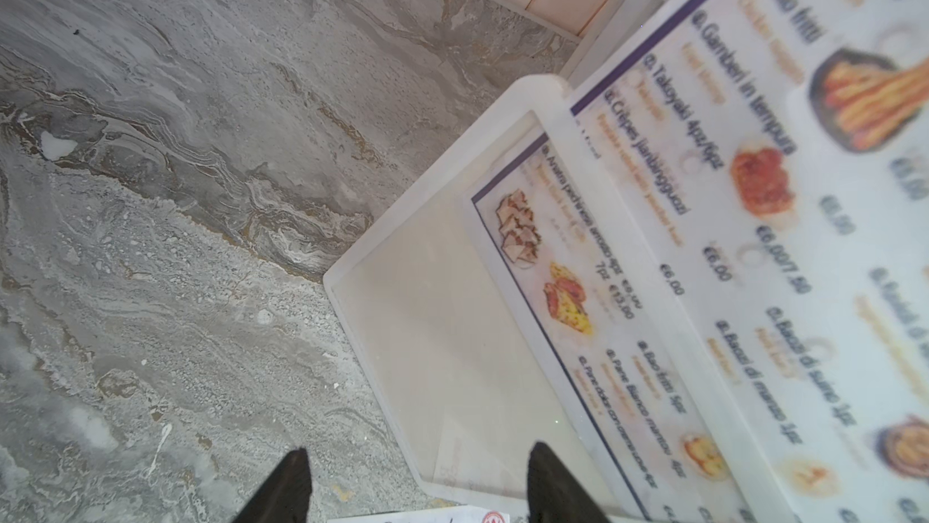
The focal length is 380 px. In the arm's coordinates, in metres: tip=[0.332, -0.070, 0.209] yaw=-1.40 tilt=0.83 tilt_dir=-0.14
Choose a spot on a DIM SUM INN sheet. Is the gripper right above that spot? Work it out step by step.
DIM SUM INN sheet: pixel (772, 129)
Spot straight below the gripper: (334, 406)
Gap right in the picture ≈ 0.078 m
Gap up in the picture ≈ 0.076 m
Picture right, in the arm's axes = (cos(yaw), sin(yaw)) = (cos(-1.40), sin(-1.40)) = (0.170, -0.985)
Picture up, in the arm's axes = (-sin(yaw), cos(yaw)) = (0.985, 0.170)
Move = gap right × picture right + gap up × picture up = 0.078 × (0.170, -0.985) + 0.076 × (0.985, 0.170) = (0.088, -0.064) m
Target = tip + move = (0.332, -0.070) + (0.088, -0.064) = (0.420, -0.134) m
Length of the move = √(0.088² + (-0.064)²) = 0.109 m
Lined up (within 0.02 m)? 0.109 ≥ 0.02, so no
